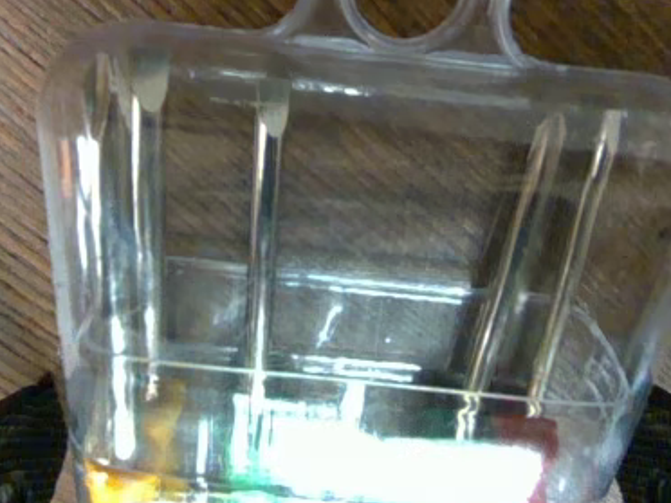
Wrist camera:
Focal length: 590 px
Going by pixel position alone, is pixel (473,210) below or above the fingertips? Above
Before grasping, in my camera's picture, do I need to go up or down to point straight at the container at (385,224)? Up
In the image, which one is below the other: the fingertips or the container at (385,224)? The fingertips
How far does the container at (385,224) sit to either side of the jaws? Right: 0.7 cm
